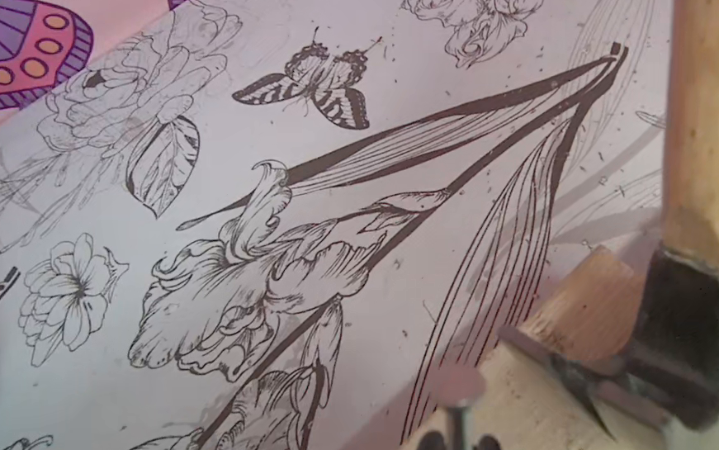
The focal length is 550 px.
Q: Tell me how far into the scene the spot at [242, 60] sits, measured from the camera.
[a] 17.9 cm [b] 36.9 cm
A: b
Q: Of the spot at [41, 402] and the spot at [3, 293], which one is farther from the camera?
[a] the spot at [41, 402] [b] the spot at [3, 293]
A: b
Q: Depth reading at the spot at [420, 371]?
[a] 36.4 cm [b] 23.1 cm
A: b
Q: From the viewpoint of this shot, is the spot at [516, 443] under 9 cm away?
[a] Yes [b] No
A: b
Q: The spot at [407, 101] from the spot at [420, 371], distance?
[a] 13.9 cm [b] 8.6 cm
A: a
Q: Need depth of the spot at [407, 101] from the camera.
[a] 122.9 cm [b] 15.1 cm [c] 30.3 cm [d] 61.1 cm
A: c
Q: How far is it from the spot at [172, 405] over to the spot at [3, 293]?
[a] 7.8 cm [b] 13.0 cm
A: b
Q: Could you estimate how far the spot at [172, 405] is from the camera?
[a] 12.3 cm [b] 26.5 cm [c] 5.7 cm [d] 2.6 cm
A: b
